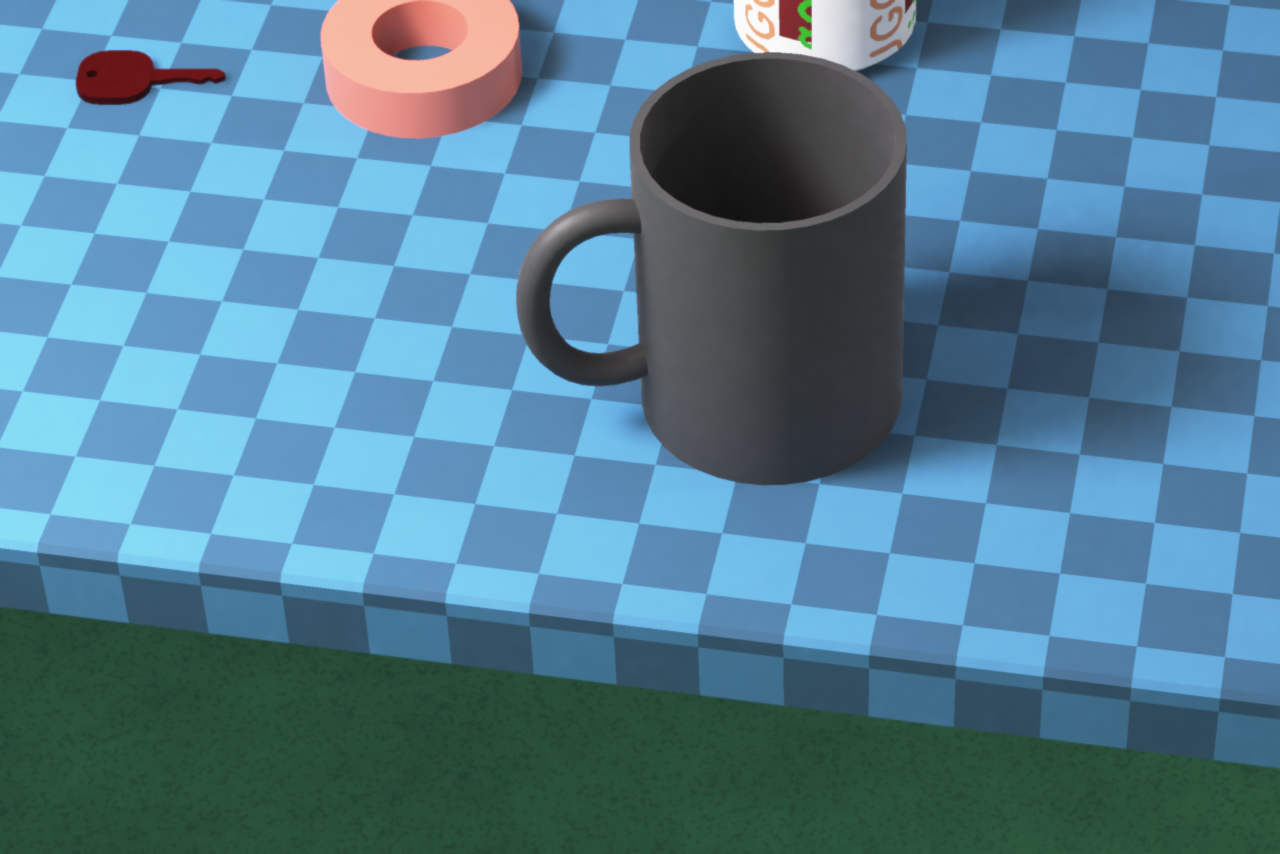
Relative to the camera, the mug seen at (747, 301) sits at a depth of 1.07m.
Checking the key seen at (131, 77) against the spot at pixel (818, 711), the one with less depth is the key seen at (131, 77).
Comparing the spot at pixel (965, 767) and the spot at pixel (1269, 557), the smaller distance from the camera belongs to the spot at pixel (1269, 557).
